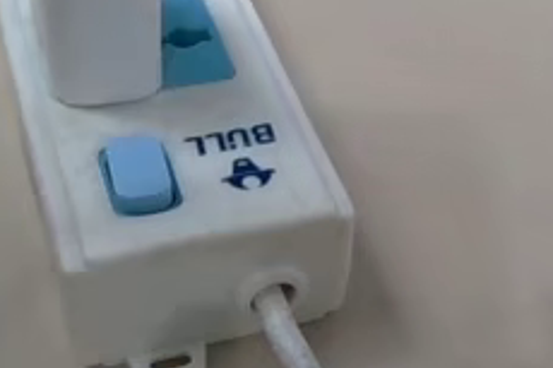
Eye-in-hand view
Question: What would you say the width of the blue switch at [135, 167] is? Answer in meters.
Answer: 0.012

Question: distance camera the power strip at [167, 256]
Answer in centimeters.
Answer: 17.0

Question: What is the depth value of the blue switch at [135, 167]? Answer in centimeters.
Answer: 17.5

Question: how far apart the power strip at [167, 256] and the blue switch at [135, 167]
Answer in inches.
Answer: 0.7

